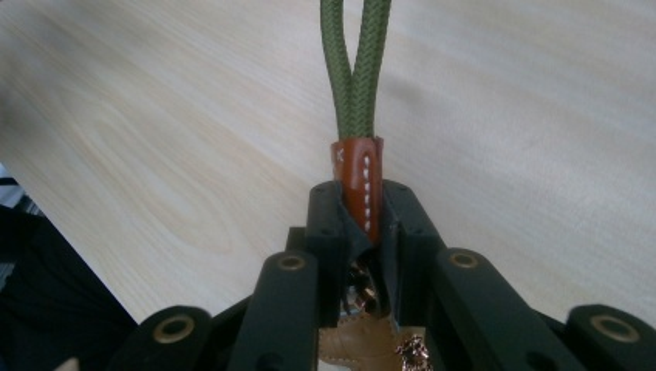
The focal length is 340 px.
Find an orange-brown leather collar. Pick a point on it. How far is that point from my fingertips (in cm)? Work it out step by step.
Where the fingertips would meet: at (353, 204), depth ~ 11.2 cm
Orange-brown leather collar: at (356, 175), depth ~ 8.9 cm
Forward = object depth - fingertip depth = 8.9 - 11.2 = -2.3 cm
Right of the fingertips ~ -0.1 cm
Down from the fingertips ~ -0.9 cm
Total distance = sqrt(forward**2 + right**2 + down**2) = sqrt((-2.3)**2 + (-0.1)**2 + (-0.9)**2) = 2.5 cm
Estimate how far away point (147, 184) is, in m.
0.184
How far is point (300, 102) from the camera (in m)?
0.162
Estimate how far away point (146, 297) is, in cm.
17.5
